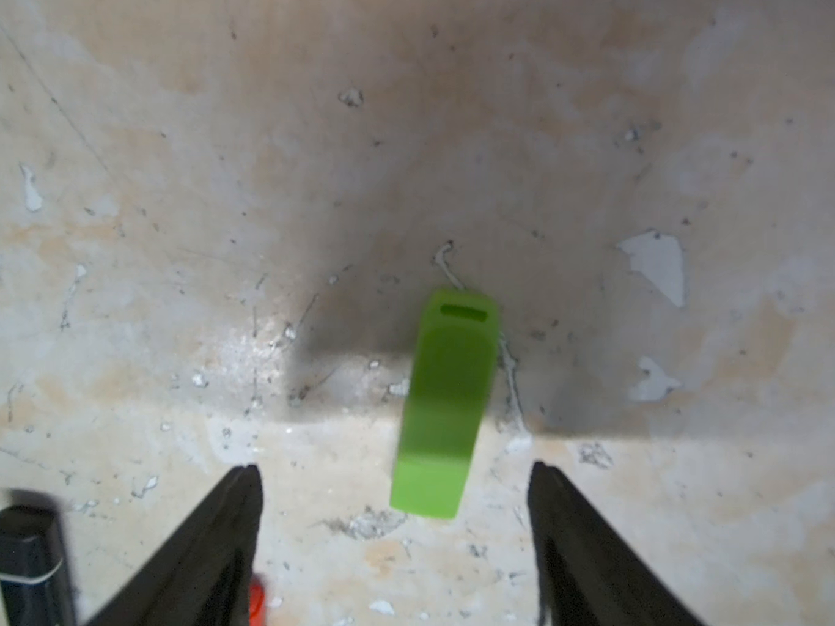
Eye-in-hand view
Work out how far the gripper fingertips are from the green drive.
26 mm
